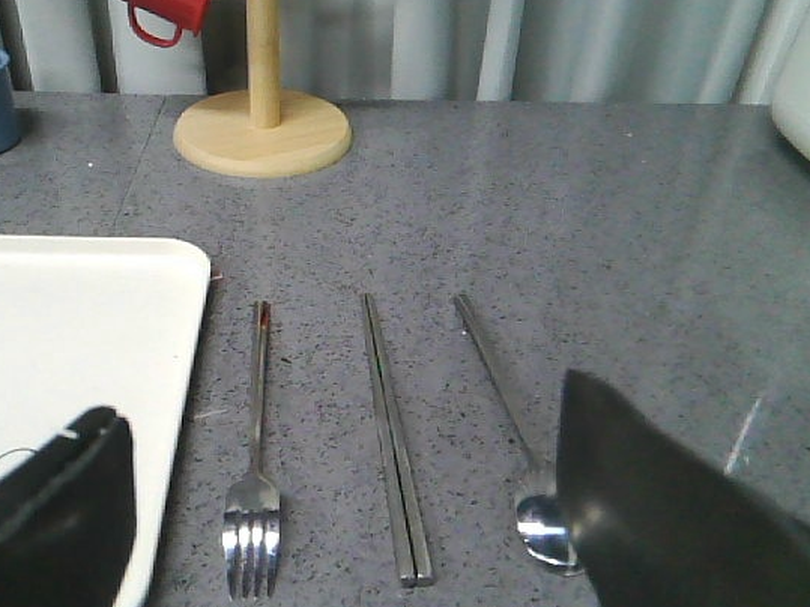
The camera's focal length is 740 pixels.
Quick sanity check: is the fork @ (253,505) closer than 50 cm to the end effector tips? Yes.
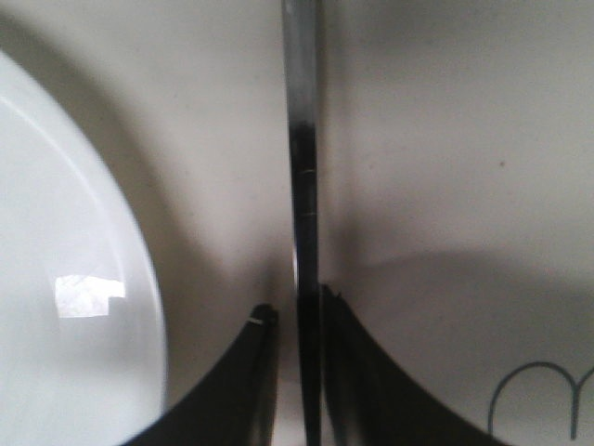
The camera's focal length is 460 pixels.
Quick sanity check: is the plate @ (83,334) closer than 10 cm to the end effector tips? Yes.
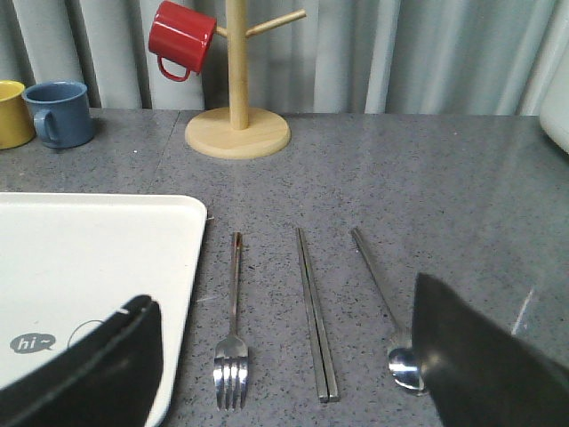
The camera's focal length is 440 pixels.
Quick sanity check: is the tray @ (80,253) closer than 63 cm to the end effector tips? Yes.
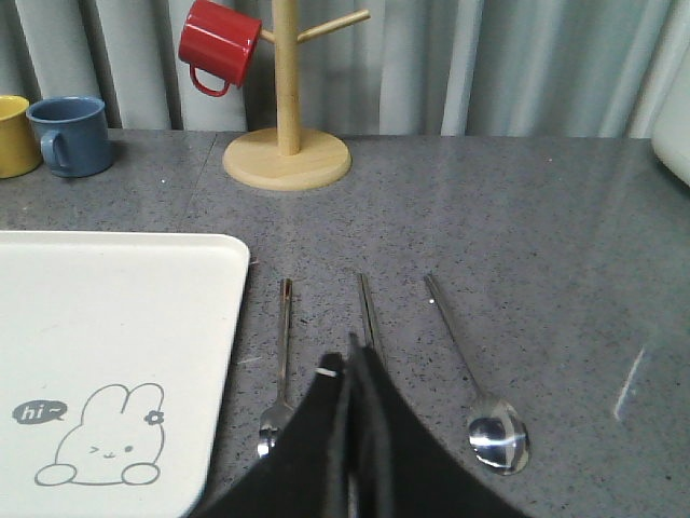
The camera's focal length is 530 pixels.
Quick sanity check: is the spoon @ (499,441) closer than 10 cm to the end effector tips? No.
